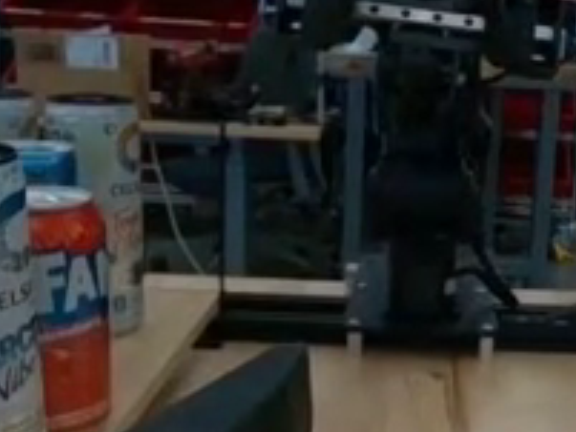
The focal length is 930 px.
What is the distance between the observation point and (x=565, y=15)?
0.590m

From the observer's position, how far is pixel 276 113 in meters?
3.264

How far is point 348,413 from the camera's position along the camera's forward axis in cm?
63.8

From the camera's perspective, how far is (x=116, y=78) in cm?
307.2

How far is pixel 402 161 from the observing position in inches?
28.92

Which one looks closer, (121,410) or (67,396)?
(67,396)

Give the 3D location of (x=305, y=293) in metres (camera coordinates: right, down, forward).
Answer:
(0.019, 0.073, 0.893)

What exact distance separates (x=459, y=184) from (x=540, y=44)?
171mm

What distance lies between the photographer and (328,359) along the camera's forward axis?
2.421ft

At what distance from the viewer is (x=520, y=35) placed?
0.573 metres

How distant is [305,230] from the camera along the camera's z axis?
11.789 ft

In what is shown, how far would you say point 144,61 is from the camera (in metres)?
3.119

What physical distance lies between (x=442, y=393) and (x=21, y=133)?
0.332m

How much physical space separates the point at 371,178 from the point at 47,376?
1.115 feet

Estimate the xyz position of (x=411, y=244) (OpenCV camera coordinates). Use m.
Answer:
(0.102, 0.023, 0.761)

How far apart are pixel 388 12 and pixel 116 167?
205mm

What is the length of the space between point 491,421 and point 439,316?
0.158 m

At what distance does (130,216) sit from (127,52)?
8.156ft

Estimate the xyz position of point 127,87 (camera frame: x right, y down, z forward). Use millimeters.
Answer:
(-473, -399, 3086)
